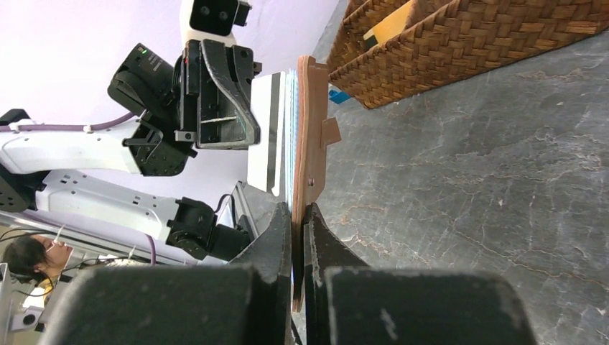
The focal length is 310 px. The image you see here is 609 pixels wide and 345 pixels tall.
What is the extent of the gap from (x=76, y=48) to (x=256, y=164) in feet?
2.28

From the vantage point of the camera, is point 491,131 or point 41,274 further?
point 41,274

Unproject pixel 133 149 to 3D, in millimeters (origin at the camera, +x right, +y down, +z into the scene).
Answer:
(-208, -30, 380)

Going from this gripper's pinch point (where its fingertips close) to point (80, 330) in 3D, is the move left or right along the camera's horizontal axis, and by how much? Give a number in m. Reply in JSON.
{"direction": "left", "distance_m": 0.020}

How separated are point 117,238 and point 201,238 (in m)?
0.44

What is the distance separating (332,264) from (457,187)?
8.11 inches

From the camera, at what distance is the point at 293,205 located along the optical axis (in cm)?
11.6

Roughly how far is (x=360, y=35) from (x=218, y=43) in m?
0.22

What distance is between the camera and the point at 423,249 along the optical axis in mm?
252

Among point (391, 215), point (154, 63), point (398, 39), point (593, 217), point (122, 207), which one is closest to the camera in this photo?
point (593, 217)

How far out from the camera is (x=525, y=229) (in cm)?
19.2

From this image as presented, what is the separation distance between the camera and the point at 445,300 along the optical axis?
0.104 ft

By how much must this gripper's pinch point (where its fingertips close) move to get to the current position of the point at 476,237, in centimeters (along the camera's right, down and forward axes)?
(12.4, 2.8, 6.8)

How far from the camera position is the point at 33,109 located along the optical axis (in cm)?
68.7

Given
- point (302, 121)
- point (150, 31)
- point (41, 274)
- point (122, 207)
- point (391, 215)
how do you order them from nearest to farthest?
1. point (302, 121)
2. point (391, 215)
3. point (122, 207)
4. point (150, 31)
5. point (41, 274)

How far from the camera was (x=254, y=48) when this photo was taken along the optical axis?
79.1 cm

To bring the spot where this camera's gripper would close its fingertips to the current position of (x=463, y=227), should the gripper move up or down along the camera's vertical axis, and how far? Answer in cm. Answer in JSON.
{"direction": "down", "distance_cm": 2.3}

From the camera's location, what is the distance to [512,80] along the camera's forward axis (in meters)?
0.24

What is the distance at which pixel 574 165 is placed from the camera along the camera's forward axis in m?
0.18

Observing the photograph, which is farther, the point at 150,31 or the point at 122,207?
the point at 150,31

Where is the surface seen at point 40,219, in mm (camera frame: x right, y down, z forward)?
(-640, 112, 750)

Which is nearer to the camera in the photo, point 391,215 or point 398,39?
point 398,39

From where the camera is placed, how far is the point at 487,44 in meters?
0.24

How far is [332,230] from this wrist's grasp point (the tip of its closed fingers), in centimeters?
23.5

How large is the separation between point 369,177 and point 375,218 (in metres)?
0.06

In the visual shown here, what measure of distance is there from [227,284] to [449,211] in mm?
246

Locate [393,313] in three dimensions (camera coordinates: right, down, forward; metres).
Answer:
(0.009, 0.014, 0.031)
